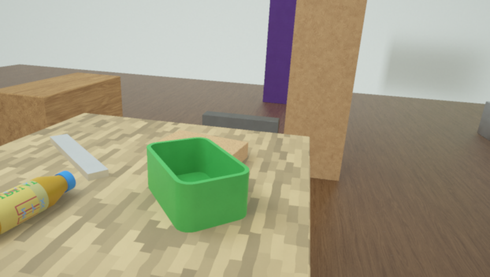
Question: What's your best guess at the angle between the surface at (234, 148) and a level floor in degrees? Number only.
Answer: 0

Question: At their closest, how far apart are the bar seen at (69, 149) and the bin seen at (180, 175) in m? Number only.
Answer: 0.078

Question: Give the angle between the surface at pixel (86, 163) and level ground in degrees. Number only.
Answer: 0

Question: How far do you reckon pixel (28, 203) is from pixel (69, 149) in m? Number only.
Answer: 0.238

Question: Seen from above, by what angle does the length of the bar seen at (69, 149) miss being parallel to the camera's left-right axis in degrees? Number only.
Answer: 48

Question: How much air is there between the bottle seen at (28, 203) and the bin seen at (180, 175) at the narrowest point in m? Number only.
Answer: 0.104

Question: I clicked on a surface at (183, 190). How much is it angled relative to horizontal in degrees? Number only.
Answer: 90

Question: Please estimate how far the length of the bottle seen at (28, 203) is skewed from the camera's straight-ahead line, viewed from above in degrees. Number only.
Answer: 18

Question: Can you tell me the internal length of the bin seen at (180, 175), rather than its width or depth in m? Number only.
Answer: 0.153

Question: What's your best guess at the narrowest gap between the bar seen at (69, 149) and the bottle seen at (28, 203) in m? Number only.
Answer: 0.044

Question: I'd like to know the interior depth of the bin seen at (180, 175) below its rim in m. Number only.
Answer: 0.063

